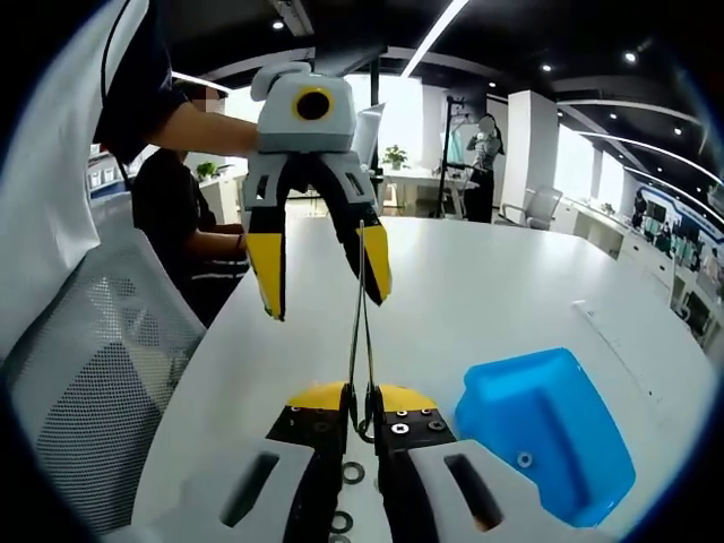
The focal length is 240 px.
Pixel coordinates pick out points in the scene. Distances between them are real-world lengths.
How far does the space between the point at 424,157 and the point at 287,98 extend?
171.15 inches

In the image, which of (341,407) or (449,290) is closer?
(341,407)

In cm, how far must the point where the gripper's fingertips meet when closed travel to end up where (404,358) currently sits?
11.5

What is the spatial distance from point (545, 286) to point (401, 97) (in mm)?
4378

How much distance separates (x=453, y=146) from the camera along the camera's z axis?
1.555 m

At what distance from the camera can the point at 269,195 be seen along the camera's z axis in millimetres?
142

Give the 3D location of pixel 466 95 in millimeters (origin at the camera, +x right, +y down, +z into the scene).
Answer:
(781, -1367, 1294)

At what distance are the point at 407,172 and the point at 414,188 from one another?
0.292 metres

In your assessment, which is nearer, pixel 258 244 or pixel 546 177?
pixel 258 244

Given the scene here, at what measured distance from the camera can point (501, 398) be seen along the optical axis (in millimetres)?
172

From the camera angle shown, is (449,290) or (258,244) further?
(449,290)

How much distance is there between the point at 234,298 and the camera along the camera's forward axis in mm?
311

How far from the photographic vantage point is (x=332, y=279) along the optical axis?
36.5 cm

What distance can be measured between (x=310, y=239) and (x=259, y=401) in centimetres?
38.6

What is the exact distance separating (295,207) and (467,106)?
120.75 inches

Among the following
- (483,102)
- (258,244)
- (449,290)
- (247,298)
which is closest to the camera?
(258,244)

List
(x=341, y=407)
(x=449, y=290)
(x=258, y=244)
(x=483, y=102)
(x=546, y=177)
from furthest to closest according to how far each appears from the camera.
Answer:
(x=546, y=177), (x=483, y=102), (x=449, y=290), (x=258, y=244), (x=341, y=407)

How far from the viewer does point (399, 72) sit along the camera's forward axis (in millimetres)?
3074

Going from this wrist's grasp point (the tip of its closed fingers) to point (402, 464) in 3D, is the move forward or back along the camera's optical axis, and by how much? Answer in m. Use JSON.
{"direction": "back", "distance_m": 0.074}

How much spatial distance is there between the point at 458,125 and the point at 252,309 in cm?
193.4

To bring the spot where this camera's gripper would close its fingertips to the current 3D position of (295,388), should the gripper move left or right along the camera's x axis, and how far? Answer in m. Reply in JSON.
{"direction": "left", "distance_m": 0.065}

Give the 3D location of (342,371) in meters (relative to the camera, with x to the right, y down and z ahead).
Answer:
(-0.020, 0.090, 0.215)

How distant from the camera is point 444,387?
0.198m

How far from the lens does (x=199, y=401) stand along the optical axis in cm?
16.3

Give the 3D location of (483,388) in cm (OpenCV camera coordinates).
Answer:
(8.2, 7.6, 13.6)

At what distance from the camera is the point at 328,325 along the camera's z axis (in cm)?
27.4

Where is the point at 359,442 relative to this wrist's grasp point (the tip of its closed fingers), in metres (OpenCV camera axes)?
(-0.007, 0.066, 0.027)
